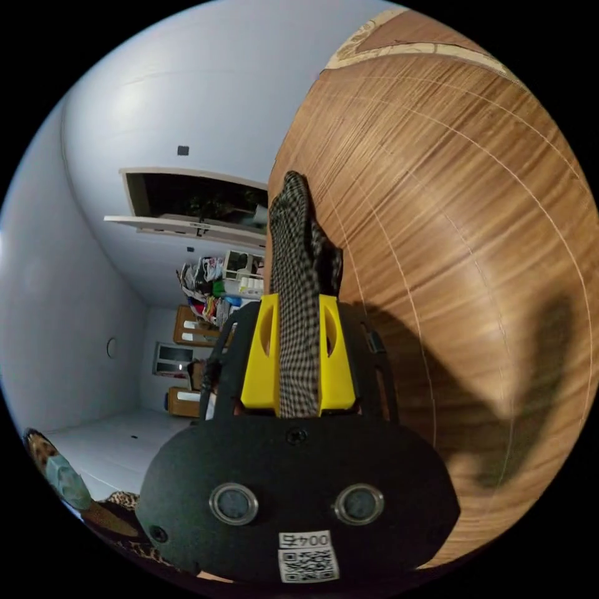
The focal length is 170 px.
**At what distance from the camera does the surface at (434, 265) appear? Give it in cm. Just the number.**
13.2

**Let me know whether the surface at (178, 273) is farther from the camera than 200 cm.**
yep

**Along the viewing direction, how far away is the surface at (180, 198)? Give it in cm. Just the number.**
224.6

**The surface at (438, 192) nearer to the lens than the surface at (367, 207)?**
yep

